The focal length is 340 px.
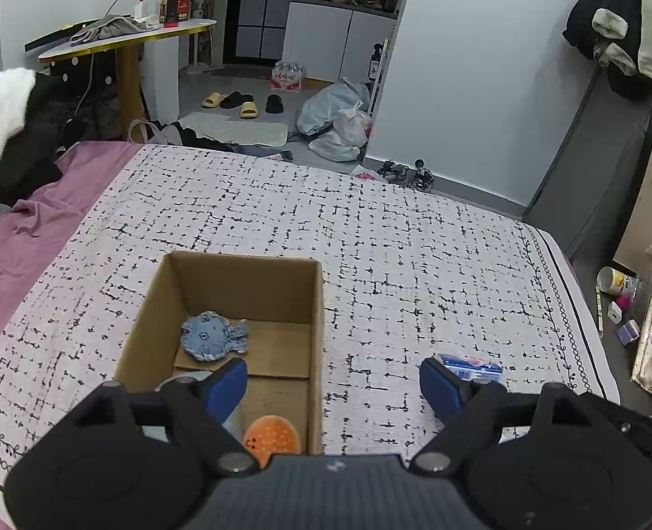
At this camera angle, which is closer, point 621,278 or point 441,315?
point 441,315

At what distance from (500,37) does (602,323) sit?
1.209 m

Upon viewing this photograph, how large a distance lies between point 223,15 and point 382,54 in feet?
6.632

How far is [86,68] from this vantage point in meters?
0.897

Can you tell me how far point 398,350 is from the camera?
0.378 m

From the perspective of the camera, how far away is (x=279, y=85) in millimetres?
2277

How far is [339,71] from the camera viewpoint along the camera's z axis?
2334 millimetres

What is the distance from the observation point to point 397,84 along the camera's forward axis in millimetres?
1293

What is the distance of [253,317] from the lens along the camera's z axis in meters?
0.358

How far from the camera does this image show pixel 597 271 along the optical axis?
2.029ft

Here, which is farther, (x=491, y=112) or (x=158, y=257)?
(x=491, y=112)

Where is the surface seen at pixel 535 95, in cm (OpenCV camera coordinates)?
(93.1, -78.0, 116.1)

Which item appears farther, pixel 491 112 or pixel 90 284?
pixel 491 112

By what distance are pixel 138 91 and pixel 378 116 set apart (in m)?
1.014

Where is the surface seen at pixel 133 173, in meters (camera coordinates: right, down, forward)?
(-0.376, -0.183, 0.564)

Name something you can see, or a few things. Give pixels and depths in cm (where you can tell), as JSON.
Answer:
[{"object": "white black-flecked cover", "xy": [384, 234], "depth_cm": 53.3}, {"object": "blue plush fish", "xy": [213, 336], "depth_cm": 31.8}, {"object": "purple sheet", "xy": [18, 234]}, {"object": "orange soft toy", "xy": [272, 438], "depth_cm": 23.8}, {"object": "open cardboard box", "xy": [317, 307], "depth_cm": 26.8}]

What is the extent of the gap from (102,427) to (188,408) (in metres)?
0.025

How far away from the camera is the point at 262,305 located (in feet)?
1.129
